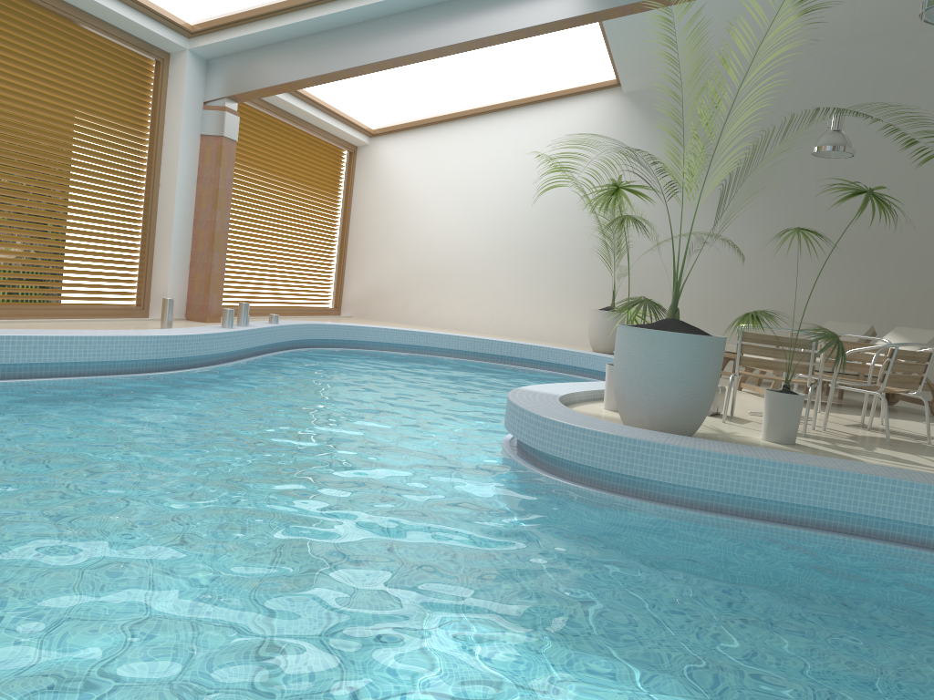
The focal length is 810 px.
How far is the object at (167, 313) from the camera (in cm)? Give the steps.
Edges: (168, 298), (166, 328)
Physical size ≈ 30.8 cm
Size in pixels = √((168 - 166)² + (328 - 298)²) = 30 px
Depth = focal length · physical size / size in pixels = 810 · 30.8 / 30 = 831.6 cm
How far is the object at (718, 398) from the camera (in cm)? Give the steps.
Edges: (722, 385), (714, 415)
Physical size ≈ 23.7 cm
Size in pixels = √((722 - 714)² + (415 - 385)²) = 31 px
Depth = focal length · physical size / size in pixels = 810 · 23.7 / 31 = 619.3 cm
